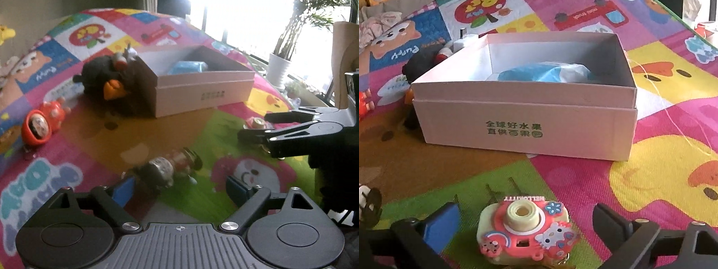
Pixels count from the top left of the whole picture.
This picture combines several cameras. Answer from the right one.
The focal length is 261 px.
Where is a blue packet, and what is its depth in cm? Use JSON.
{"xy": [542, 72], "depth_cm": 26.4}
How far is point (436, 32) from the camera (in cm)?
52.7
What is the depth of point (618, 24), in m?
0.478
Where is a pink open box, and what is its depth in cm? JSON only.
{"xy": [521, 126], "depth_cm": 21.4}
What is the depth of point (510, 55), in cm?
37.4
